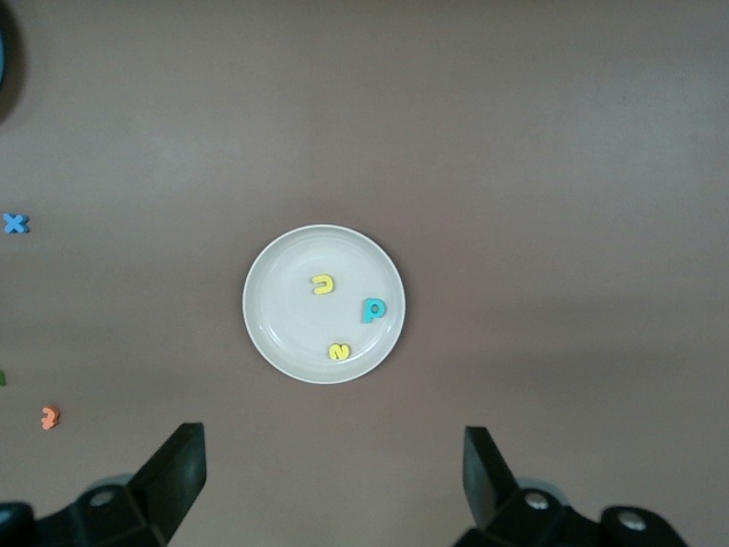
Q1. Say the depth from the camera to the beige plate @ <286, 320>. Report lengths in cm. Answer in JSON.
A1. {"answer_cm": 56.0}

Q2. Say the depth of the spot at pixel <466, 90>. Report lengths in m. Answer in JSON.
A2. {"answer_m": 0.519}

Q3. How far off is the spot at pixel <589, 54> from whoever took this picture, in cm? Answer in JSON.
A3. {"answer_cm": 51.0}

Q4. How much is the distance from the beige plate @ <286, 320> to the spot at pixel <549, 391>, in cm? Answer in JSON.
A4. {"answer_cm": 35.2}

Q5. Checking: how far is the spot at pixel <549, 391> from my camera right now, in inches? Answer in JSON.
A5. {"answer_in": 22.4}

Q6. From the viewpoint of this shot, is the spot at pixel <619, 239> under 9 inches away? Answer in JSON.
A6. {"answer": false}

